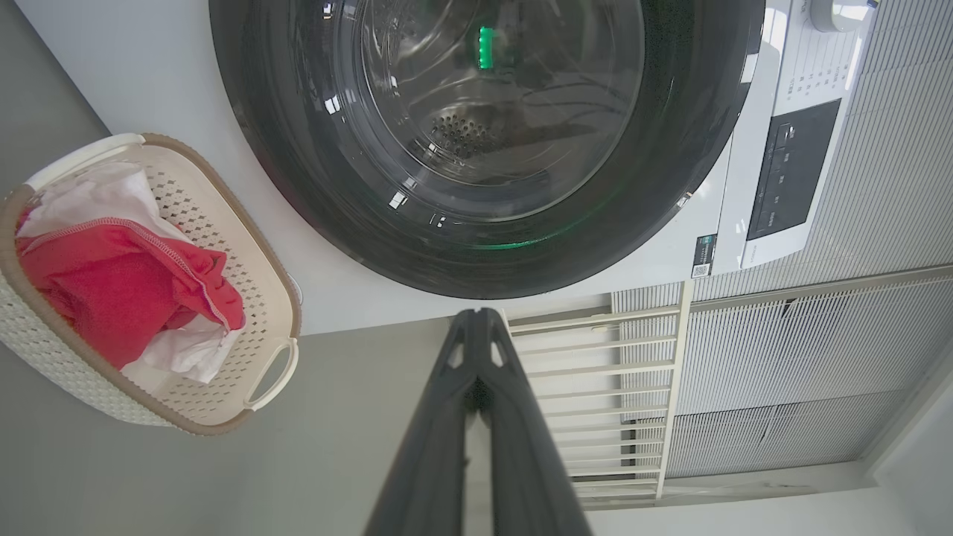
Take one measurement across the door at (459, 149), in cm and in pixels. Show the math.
Actual span ≈ 46.4 cm
Edge pixels: (252, 149), (722, 149)
Span in the image = 722 - 252 = 470 px
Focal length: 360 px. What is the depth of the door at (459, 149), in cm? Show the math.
Distance = focal length * actual span / span in the image = 360 * 46.4 / 470 = 35.5 cm
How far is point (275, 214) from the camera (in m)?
0.452
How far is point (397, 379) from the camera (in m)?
1.081
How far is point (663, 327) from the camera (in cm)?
169.2
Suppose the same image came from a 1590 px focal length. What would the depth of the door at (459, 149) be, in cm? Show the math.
Distance = focal length * actual span / span in the image = 1590 * 46.4 / 470 = 157.0 cm
